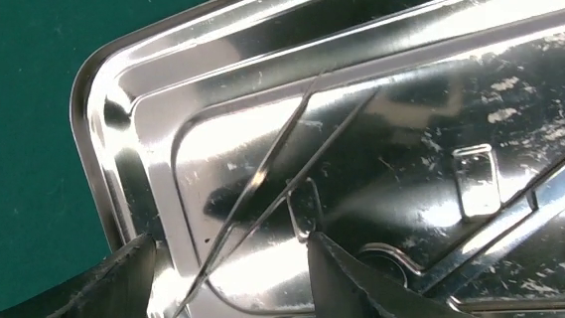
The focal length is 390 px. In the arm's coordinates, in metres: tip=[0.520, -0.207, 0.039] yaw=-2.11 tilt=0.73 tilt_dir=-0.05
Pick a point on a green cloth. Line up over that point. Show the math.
Green cloth: pixel (25, 4)
Where the gripper would land: (247, 226)
Gap right in the picture ~ -0.110 m
Gap up in the picture ~ 0.095 m
Picture right, in the arm's axes = (cos(yaw), sin(yaw)) = (cos(-2.11), sin(-2.11)) = (-0.513, -0.858)
Picture up, in the arm's axes = (-sin(yaw), cos(yaw)) = (0.858, -0.513)
Move = gap right * picture right + gap up * picture up = -0.110 * (-0.513, -0.858) + 0.095 * (0.858, -0.513) = (0.138, 0.046) m
New position = tip + move = (0.520, -0.207) + (0.138, 0.046) = (0.658, -0.161) m
Distance to move = sqrt(0.138**2 + 0.046**2) = 0.145 m
Lined up before the move (within 0.02 m)? 0.145 >= 0.02, so no
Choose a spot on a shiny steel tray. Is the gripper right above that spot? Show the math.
Shiny steel tray: pixel (436, 27)
Where the gripper would land: (247, 226)
Gap right in the picture ~ 0.066 m
Gap up in the picture ~ 0.075 m
Picture right, in the arm's axes = (cos(yaw), sin(yaw)) = (cos(-2.11), sin(-2.11)) = (-0.513, -0.858)
Picture up, in the arm's axes = (-sin(yaw), cos(yaw)) = (0.858, -0.513)
Move = gap right * picture right + gap up * picture up = 0.066 * (-0.513, -0.858) + 0.075 * (0.858, -0.513) = (0.030, -0.095) m
New position = tip + move = (0.520, -0.207) + (0.030, -0.095) = (0.550, -0.302) m
Distance to move = sqrt(0.030**2 + (-0.095)**2) = 0.100 m
Lined up (within 0.02 m)? 0.100 >= 0.02, so no
